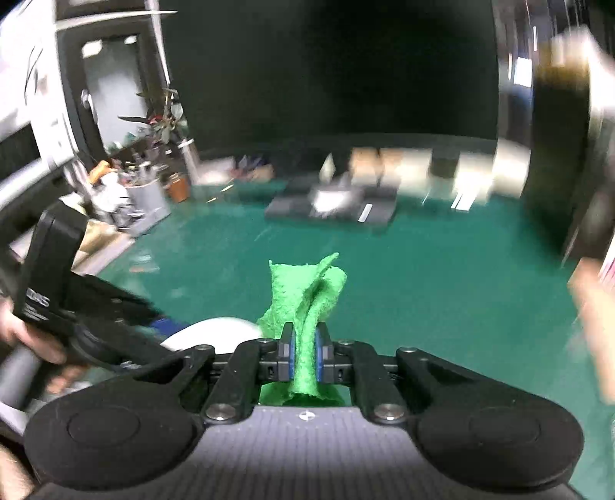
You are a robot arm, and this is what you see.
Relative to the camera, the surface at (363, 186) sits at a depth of 52.7 cm.
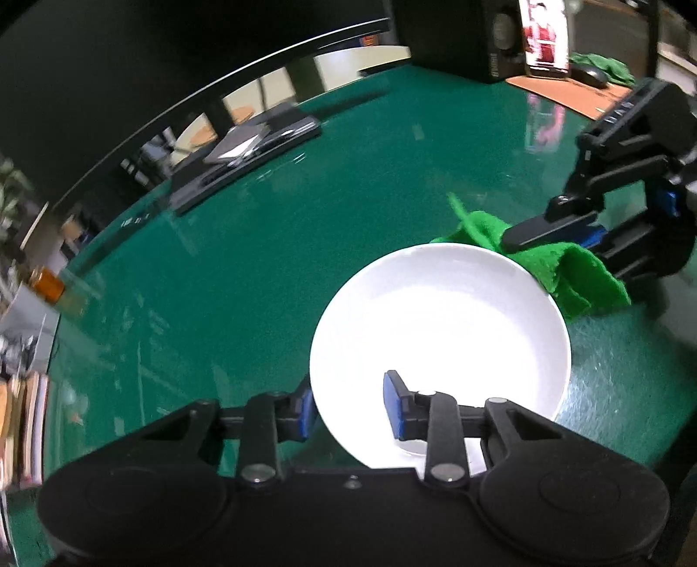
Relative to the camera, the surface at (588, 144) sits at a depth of 10.9 cm.
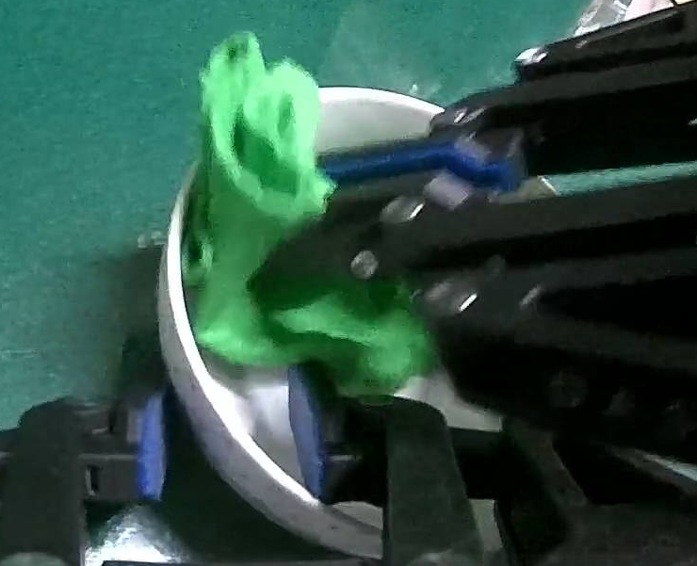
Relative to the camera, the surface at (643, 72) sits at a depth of 12.3 cm.
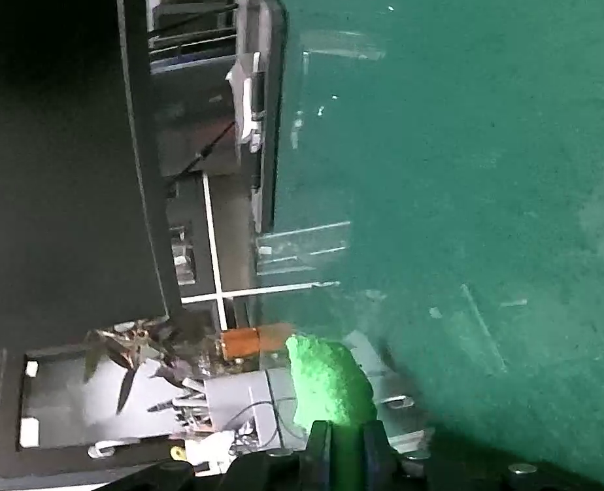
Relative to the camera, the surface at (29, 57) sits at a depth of 35.7 cm.
